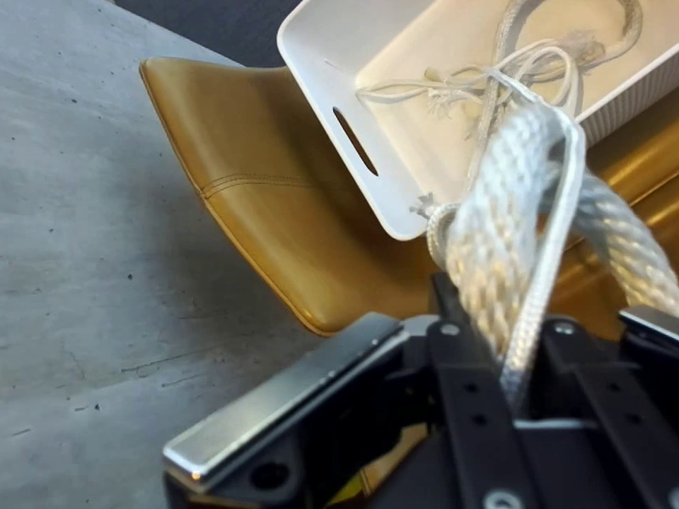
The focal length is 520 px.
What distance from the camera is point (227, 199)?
46.4 cm

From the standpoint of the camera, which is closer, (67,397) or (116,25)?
(67,397)

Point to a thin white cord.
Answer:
(555, 237)

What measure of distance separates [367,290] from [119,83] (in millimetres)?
510

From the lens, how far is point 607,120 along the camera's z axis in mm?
463

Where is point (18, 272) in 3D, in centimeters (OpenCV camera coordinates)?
(-29.6, 1.7, 50.7)

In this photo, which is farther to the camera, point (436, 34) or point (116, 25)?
point (116, 25)

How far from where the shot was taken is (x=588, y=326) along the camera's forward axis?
57.0cm

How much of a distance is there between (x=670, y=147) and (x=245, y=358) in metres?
0.54

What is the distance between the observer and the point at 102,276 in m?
0.57

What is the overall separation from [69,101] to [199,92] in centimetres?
23.7

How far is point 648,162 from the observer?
0.53 meters

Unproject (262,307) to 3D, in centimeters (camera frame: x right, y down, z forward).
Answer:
(-10.3, 7.1, 70.6)

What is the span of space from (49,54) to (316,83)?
0.36m

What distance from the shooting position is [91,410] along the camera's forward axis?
1.593ft

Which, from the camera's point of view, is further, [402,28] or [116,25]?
[116,25]

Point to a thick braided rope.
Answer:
(494, 226)

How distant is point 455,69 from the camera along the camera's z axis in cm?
63.8

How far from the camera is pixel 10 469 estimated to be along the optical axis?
0.42 meters
